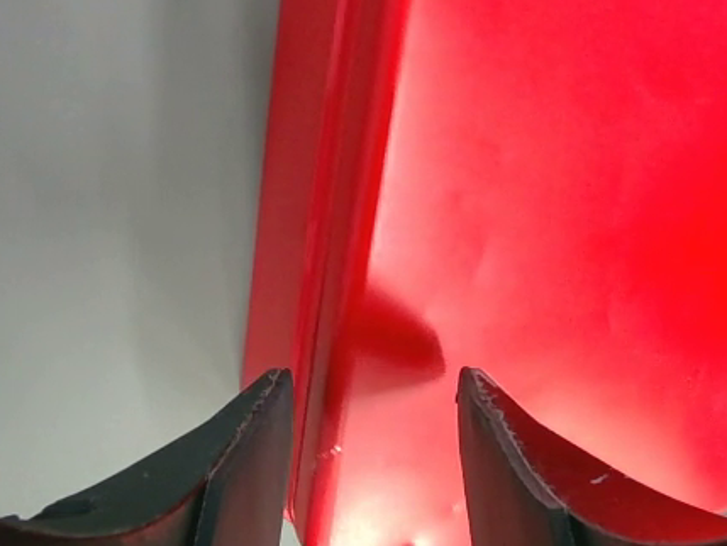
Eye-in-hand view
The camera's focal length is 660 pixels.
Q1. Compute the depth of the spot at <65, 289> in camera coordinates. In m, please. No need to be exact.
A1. I'd estimate 0.19 meters.

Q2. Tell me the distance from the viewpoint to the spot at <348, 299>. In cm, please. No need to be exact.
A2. About 14 centimeters from the camera.

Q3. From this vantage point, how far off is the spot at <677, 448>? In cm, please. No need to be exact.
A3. That's 20 centimeters.

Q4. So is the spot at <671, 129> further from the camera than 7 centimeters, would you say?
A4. yes

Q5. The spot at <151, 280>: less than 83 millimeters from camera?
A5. no

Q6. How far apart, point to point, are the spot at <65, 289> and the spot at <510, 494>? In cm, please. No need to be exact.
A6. Around 15 centimeters, point to point.

